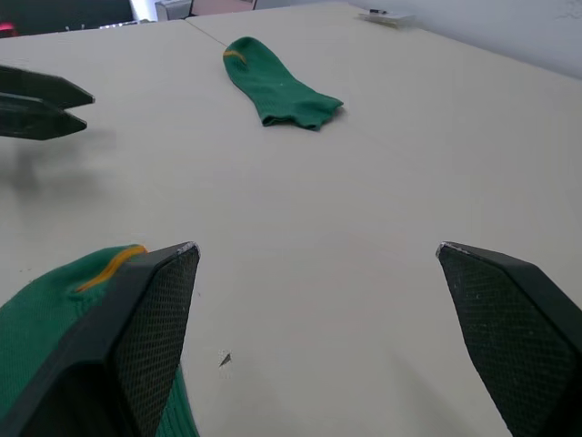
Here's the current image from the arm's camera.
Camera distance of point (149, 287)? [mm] ~68 mm
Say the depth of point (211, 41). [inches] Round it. ~23 in
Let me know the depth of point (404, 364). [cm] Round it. ~16 cm
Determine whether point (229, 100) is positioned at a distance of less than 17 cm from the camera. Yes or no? no
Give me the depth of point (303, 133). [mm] ~349 mm
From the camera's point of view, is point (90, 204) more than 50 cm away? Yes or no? no
